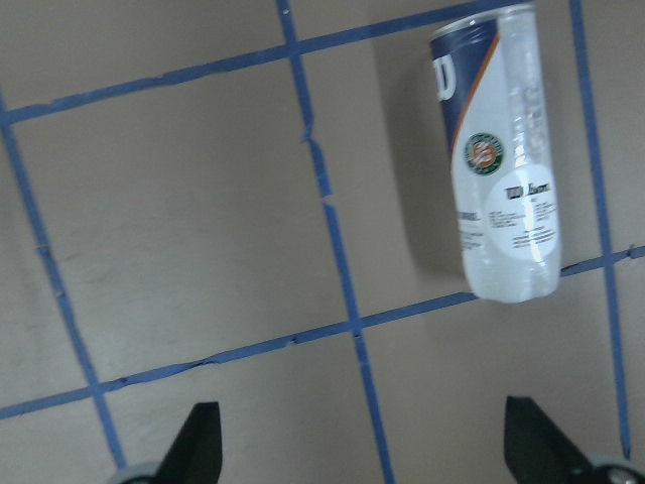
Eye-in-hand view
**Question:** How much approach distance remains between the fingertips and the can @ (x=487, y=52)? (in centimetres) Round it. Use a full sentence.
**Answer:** The forward offset of the can @ (x=487, y=52) from the gripper's fingertips along the gripper's pointing direction is 17 cm.

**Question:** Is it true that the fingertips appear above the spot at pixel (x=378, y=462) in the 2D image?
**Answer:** Yes.

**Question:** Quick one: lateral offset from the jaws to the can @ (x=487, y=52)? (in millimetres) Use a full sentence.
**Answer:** The lateral shift required before the jaws line up with the can @ (x=487, y=52) is 99 mm right.

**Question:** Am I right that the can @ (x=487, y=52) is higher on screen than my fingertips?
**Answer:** Yes.

